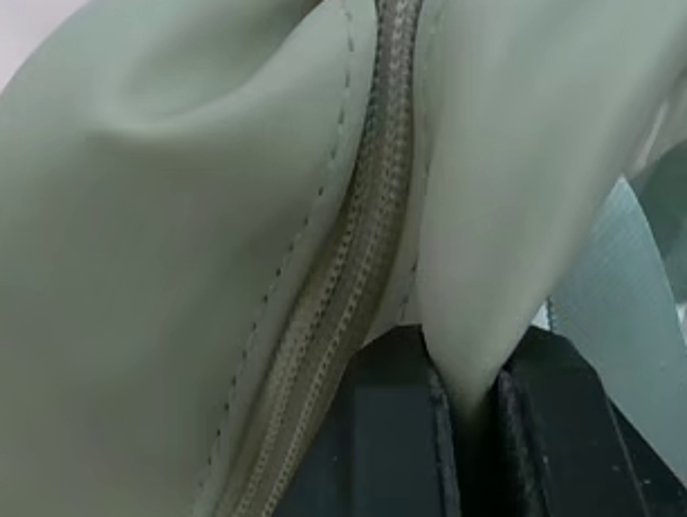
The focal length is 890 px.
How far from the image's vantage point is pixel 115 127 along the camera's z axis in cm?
10.3

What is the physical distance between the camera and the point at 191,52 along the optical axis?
114 mm

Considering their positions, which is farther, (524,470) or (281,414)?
(281,414)

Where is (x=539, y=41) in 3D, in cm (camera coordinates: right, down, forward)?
(2.1, -2.3, 9.3)

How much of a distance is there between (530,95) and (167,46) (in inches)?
1.89

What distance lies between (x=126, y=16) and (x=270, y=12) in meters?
0.018

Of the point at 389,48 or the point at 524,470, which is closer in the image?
the point at 524,470

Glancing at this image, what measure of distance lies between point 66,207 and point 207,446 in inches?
1.31

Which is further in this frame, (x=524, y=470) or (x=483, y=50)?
(x=483, y=50)

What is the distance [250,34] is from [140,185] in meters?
0.028

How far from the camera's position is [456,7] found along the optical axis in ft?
0.333

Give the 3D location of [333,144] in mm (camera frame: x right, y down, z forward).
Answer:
(-1, -13, 101)

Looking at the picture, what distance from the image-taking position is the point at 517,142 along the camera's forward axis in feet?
0.287

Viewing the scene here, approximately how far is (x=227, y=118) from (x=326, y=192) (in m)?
0.014

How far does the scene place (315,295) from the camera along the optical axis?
105 millimetres

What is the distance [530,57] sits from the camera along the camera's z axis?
3.64 inches

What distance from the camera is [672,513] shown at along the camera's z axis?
0.210ft

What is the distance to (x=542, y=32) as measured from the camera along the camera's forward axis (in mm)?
94

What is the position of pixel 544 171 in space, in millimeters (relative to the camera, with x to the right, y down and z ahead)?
(19, -8, 85)

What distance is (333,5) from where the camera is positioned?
10.9cm

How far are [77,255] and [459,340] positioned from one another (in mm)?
49
